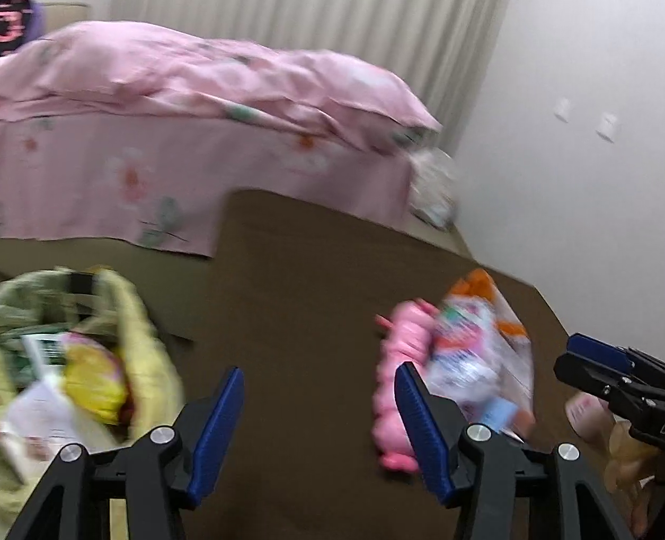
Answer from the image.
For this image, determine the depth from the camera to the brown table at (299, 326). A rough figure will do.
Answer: By my estimate, the brown table at (299, 326) is 24cm from the camera.
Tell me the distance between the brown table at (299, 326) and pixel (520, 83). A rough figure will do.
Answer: Between the brown table at (299, 326) and pixel (520, 83), the distance is 180cm.
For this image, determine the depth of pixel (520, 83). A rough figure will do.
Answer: Relative to the camera, pixel (520, 83) sits at a depth of 130cm.
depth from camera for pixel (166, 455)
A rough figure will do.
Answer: The depth of pixel (166, 455) is 6cm.
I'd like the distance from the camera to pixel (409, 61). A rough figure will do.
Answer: The camera sees pixel (409, 61) at a depth of 180cm.
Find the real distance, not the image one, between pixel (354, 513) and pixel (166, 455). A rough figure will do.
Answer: Straight-line distance, pixel (354, 513) to pixel (166, 455): 13cm.
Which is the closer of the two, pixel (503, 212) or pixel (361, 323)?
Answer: Looking at pixel (503, 212) and pixel (361, 323), what sits nearer the lens is pixel (361, 323).
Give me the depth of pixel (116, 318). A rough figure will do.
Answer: Relative to the camera, pixel (116, 318) sits at a depth of 23cm.
